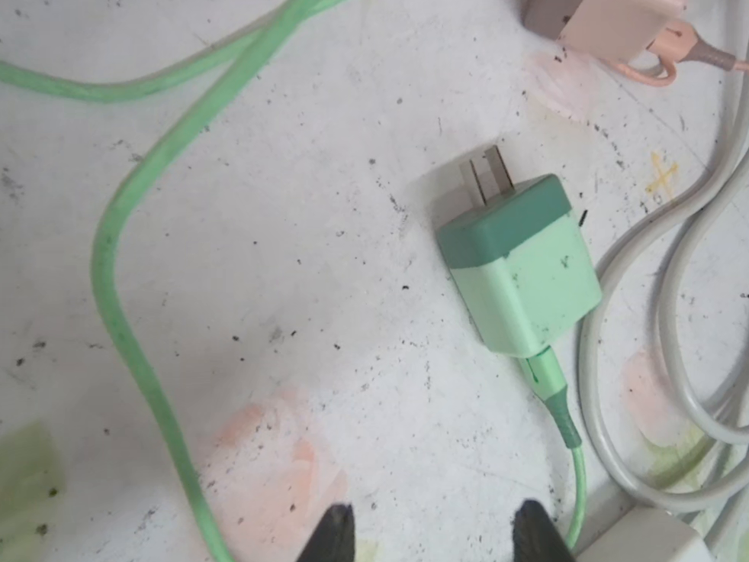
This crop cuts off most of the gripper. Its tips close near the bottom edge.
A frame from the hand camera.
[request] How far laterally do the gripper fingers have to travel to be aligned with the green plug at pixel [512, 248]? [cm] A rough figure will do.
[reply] right: 2
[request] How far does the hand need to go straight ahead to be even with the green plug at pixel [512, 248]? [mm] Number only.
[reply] 80
